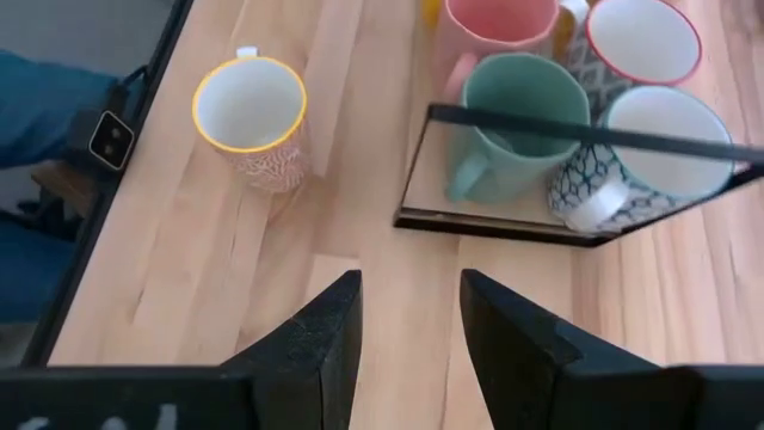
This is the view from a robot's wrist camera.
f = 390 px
up/down move to align with the mug at x=251, y=97 (tool frame): 0.036 m up.
TCP advance needed to reach the mug at x=251, y=97: 0.243 m.
fingertips → the handle at x=473, y=166: 0.166 m.
left/right shift for the mug at x=251, y=97: 0.118 m to the left.
